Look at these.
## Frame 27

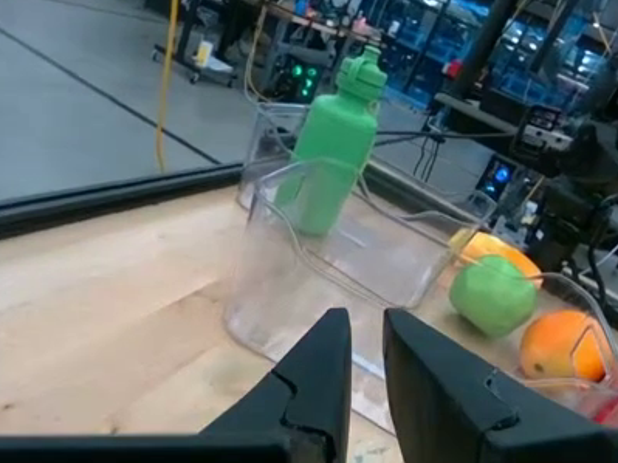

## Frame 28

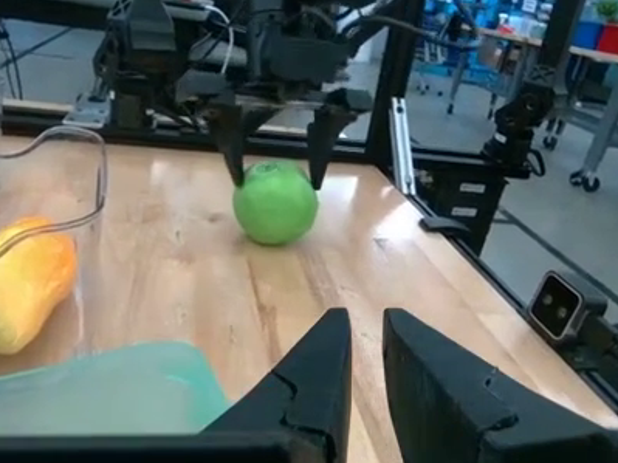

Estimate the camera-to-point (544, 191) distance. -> 383.8 centimeters
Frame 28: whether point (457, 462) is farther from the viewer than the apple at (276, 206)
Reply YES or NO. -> NO
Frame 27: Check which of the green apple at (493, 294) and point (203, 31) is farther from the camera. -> point (203, 31)
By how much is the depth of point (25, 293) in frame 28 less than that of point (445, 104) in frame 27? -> 92.0 centimeters
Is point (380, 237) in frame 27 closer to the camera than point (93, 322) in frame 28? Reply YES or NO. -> NO
